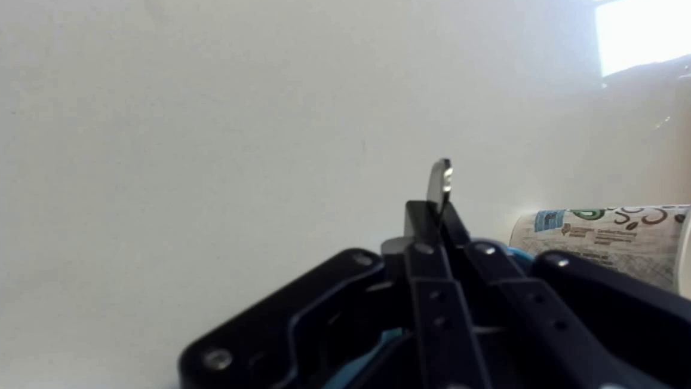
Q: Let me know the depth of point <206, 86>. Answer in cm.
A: Approx. 19.5 cm
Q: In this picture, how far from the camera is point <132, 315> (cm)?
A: Approx. 18.1 cm
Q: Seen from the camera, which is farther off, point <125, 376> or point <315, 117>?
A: Point <315, 117>
